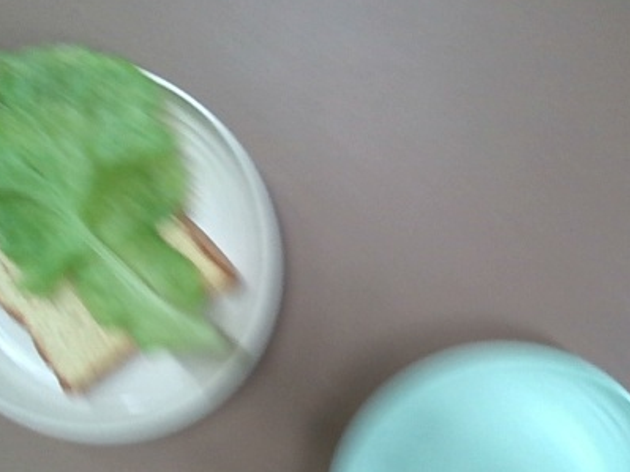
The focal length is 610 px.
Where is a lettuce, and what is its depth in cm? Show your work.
Pixel: (60, 136)
Edges: (18, 265), (174, 142)
Size in pixels = √((174 - 18)² + (265 - 142)²) = 199 px
True size ≈ 10.1 cm
Depth = focal length × true size / size in pixels = 610 × 10.1 / 199 = 31.0 cm
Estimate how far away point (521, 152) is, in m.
0.34
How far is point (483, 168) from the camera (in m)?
0.34
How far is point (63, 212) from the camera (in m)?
0.29
